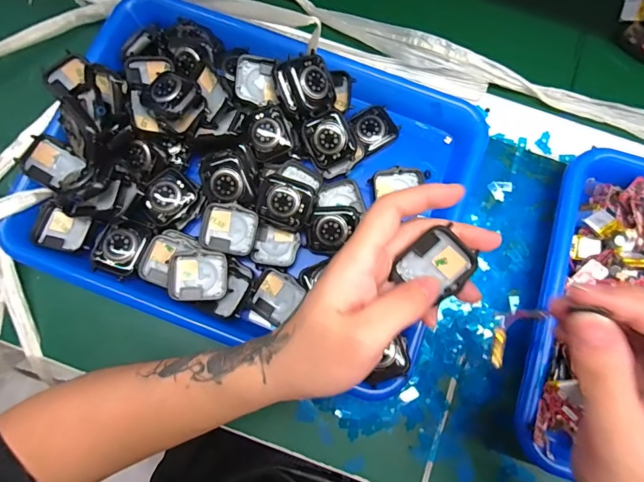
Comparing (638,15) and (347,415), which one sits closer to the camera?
(347,415)

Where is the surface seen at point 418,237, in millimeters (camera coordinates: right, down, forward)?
(57, -2, 240)

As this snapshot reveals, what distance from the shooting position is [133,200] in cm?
30.8

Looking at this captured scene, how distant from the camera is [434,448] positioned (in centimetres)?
31.1

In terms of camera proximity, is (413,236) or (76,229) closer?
(413,236)

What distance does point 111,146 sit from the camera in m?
0.315

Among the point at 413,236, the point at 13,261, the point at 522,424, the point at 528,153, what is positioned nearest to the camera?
the point at 413,236

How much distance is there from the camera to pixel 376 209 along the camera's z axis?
0.747 ft

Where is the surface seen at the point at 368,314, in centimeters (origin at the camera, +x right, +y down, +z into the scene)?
(2.4, 3.8, 21.2)

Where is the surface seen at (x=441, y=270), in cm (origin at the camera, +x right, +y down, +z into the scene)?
(7.3, 1.8, 24.7)

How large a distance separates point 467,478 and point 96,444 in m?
0.261

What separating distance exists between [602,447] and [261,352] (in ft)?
0.549

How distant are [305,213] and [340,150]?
0.061 metres

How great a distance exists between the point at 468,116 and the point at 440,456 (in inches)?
10.57

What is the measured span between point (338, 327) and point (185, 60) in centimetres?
25.1

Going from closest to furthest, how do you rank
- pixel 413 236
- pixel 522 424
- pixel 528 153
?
pixel 413 236, pixel 522 424, pixel 528 153

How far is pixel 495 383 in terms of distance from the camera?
0.317 metres

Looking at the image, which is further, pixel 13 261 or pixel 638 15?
pixel 638 15

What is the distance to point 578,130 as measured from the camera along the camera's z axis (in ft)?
1.199

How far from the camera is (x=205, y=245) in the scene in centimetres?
31.7

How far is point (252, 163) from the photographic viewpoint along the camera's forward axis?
0.329 meters

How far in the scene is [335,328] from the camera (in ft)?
0.684

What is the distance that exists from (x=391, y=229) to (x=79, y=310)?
277 millimetres
